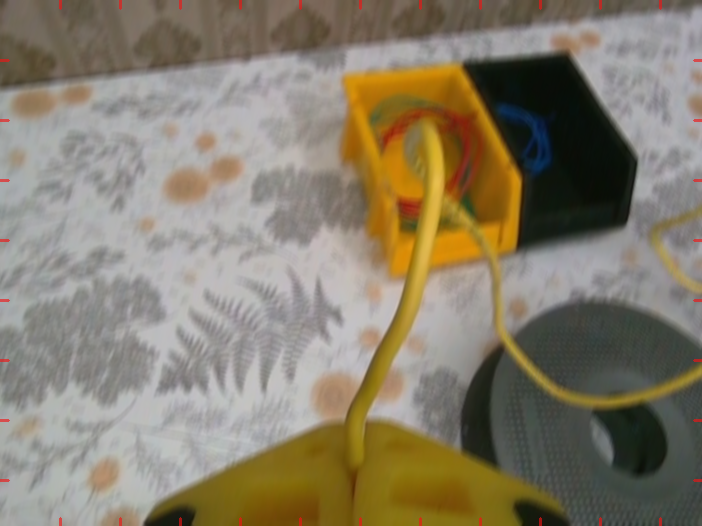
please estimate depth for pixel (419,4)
56.8cm
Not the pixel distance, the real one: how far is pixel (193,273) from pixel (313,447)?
37.5cm
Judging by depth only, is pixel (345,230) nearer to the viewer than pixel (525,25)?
Yes
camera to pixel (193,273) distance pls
43.3cm
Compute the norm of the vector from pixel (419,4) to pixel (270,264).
34.8cm
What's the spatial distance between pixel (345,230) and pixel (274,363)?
14.0cm
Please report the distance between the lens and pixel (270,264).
44.7cm
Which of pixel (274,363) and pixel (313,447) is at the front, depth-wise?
Pixel (313,447)
